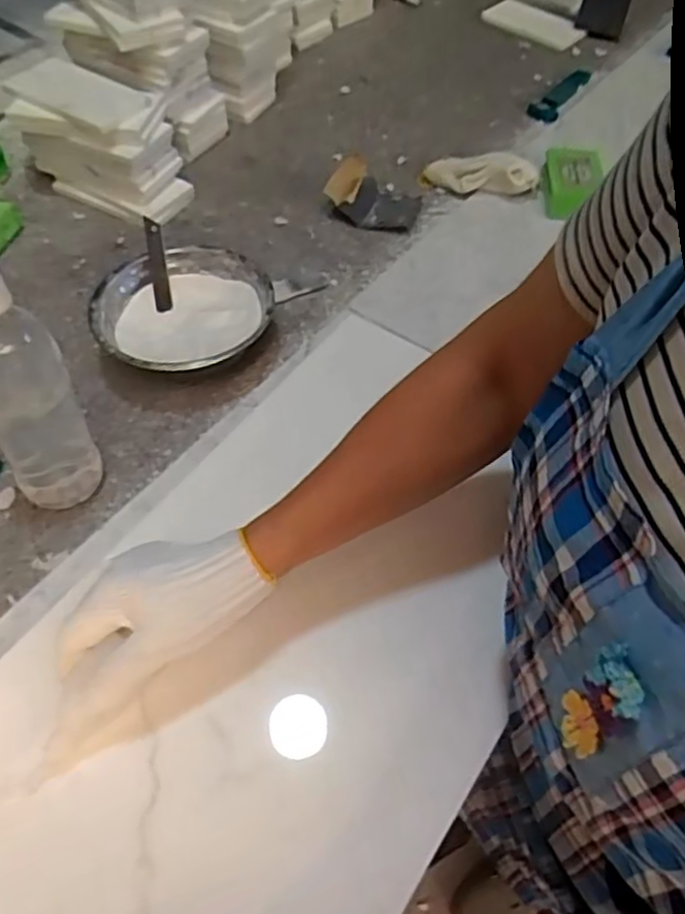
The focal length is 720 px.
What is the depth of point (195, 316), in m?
0.650
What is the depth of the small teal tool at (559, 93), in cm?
101.6
